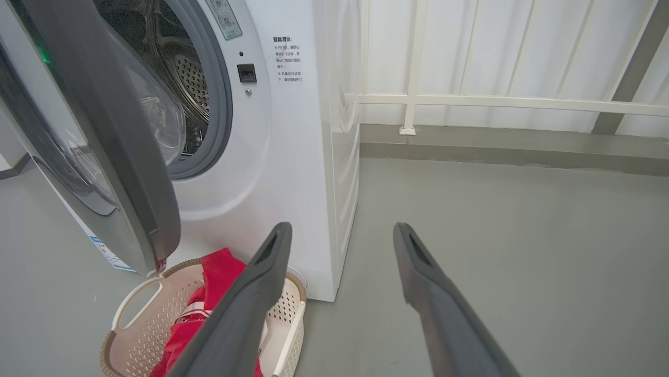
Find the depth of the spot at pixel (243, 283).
Around 7.8 cm.
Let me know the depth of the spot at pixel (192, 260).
Around 51.9 cm.
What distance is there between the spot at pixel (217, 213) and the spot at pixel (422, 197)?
Around 71.2 cm.
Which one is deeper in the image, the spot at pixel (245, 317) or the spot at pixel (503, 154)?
The spot at pixel (503, 154).
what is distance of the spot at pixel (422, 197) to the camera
Around 93.1 cm.
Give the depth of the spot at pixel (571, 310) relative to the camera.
Around 53.9 cm.
